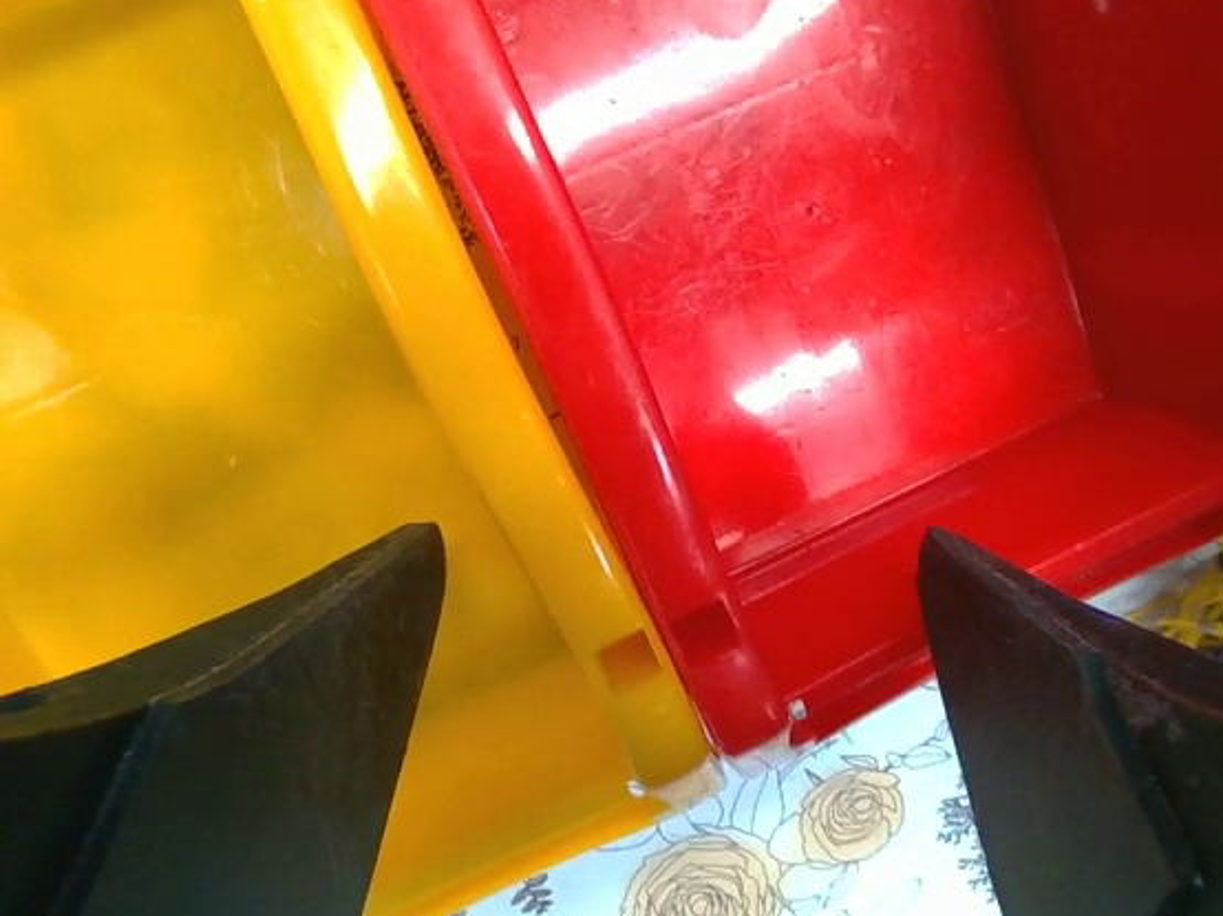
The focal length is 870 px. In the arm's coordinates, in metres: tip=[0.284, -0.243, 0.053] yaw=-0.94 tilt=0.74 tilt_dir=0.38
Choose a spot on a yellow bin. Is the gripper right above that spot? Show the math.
Yellow bin: pixel (261, 371)
Going straight down, the gripper lands at: (681, 549)
Offset right in the picture ≈ -0.072 m
Offset up in the picture ≈ 0.029 m
Picture right, in the arm's axes = (cos(yaw), sin(yaw)) = (cos(-0.94), sin(-0.94)) = (0.590, -0.808)
Picture up, in the arm's axes = (-sin(yaw), cos(yaw)) = (0.808, 0.590)
Move = offset right × picture right + offset up × picture up = -0.072 × (0.590, -0.808) + 0.029 × (0.808, 0.590) = (-0.019, 0.075) m
Target = tip + move = (0.284, -0.243) + (-0.019, 0.075) = (0.265, -0.168) m
Length of the move = √((-0.019)² + 0.075²) = 0.077 m
Lined up (within 0.02 m)? 0.077 ≥ 0.02, so no
